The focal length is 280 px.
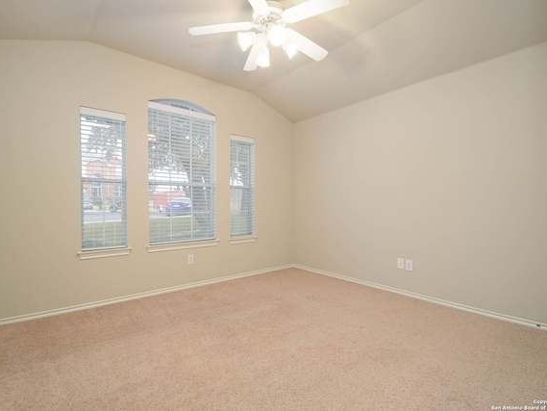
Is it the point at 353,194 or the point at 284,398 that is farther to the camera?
the point at 353,194

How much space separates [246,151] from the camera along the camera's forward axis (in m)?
4.08

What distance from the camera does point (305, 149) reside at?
4.37 m

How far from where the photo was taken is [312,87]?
3544mm

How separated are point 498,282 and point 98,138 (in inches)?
159

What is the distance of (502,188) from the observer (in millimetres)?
2512

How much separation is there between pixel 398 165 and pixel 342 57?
1.33 m

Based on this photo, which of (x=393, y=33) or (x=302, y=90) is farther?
(x=302, y=90)

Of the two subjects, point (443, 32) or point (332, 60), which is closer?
point (443, 32)

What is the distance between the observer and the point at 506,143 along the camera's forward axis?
2.49 meters

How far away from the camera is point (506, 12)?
2.14m

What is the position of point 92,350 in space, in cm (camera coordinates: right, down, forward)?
(-129, 104, 197)

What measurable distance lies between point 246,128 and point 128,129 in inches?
62.0

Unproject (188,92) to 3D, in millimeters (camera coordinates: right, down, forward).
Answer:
(-1044, -1384, 3420)

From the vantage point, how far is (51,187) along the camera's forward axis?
255cm

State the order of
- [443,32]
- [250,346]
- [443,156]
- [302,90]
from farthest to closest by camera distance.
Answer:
[302,90] → [443,156] → [443,32] → [250,346]

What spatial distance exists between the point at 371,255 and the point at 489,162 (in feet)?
5.13

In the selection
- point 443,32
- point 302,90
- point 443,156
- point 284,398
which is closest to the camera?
point 284,398

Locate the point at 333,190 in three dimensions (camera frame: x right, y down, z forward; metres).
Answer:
(0.83, -0.22, 3.97)

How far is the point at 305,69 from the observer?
10.8ft

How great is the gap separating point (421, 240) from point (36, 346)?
3.56m

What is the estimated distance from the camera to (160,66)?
10.5 feet

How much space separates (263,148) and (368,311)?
260 cm
